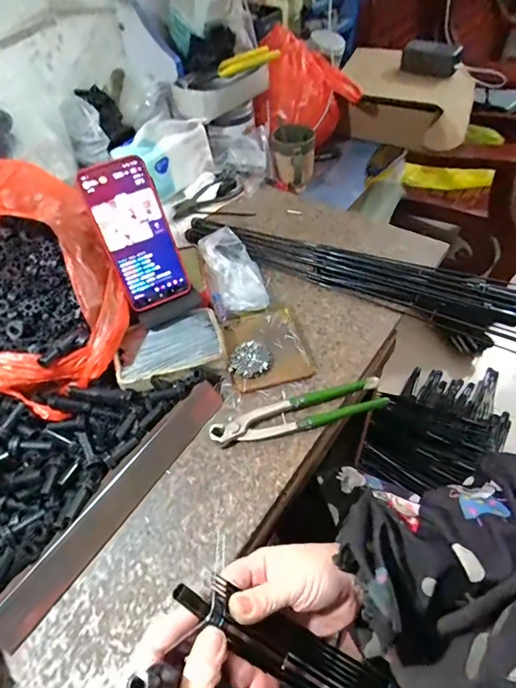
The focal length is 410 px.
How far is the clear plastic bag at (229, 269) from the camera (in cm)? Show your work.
Opposite edges: (219, 228), (246, 313)
True size across the line of sight ≈ 12.3 cm
Apparent size = sqrt((246 - 219)^2 + (313 - 228)^2) = 89 px
Depth = focal length * true size / apparent size = 410 * 12.3 / 89 = 56.7 cm
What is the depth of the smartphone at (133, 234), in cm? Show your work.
Opposite edges: (106, 161), (167, 302)
True size across the line of sight ≈ 17.8 cm
Apparent size = sqrt((167 - 106)^2 + (302 - 161)^2) = 154 px
Depth = focal length * true size / apparent size = 410 * 17.8 / 154 = 47.4 cm
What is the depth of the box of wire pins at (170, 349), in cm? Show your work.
Opposite edges: (114, 366), (222, 336)
True size across the line of sight ≈ 13.6 cm
Apparent size = sqrt((222 - 114)^2 + (366 - 336)^2) = 112 px
Depth = focal length * true size / apparent size = 410 * 13.6 / 112 = 49.8 cm
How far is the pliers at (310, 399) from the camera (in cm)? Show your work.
Opposite edges: (214, 441), (388, 398)
True size across the line of sight ≈ 19.9 cm
Apparent size = sqrt((388 - 214)^2 + (441 - 398)^2) = 179 px
Depth = focal length * true size / apparent size = 410 * 19.9 / 179 = 45.6 cm
